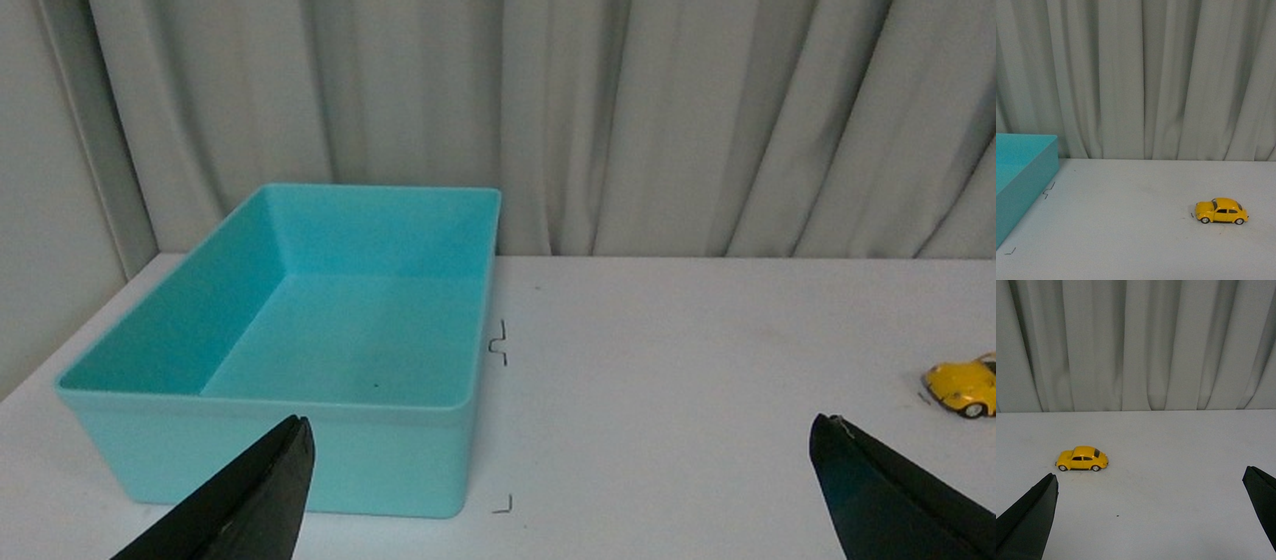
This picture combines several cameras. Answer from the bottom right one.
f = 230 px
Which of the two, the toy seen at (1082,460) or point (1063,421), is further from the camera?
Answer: Point (1063,421) is further.
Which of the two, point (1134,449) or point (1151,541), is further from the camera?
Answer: Point (1134,449) is further.
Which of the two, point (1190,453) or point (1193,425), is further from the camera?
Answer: Point (1193,425) is further.
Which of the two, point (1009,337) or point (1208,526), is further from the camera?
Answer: Point (1009,337) is further.
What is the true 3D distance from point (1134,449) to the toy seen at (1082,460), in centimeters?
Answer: Around 14.6 centimeters.
